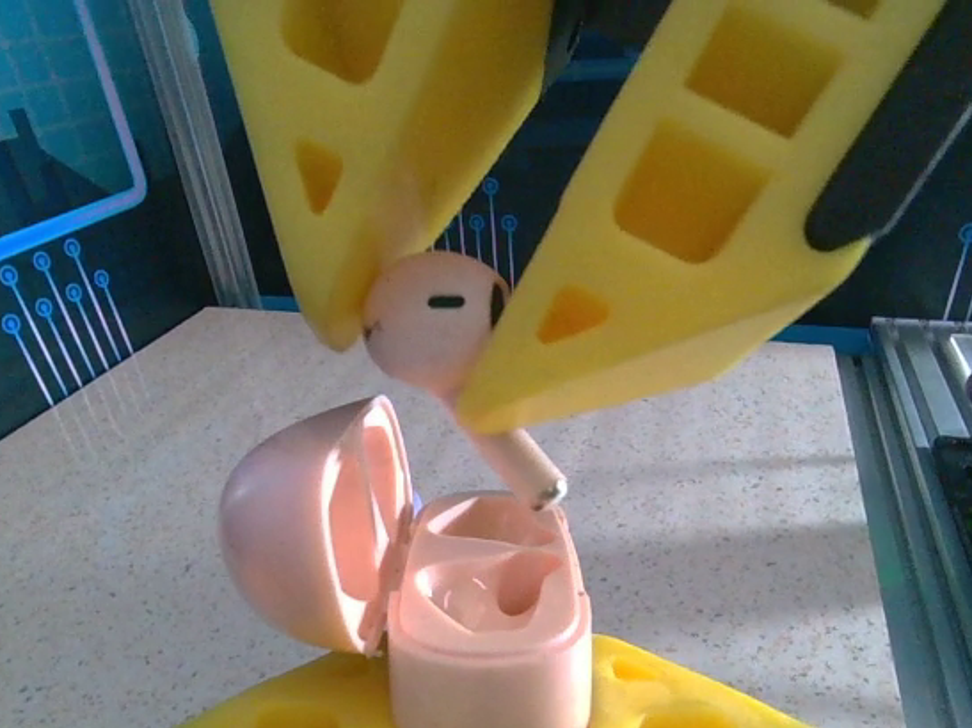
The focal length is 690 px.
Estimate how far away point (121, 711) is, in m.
0.364
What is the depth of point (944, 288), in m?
0.631
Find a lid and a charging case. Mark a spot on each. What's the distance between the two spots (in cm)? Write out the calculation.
Lid: pixel (317, 524), depth ≈ 6.3 cm
Charging case: pixel (489, 686), depth ≈ 6.0 cm
Gap in the image plane ≈ 2.1 cm
Depth gap = 6.3 - 6.0 = 0.3 cm
Distance = sqrt(gap in the image plane^2 + depth gap^2) = sqrt(2.1^2 + 0.3^2) = 2.1 cm
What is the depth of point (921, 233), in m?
0.614
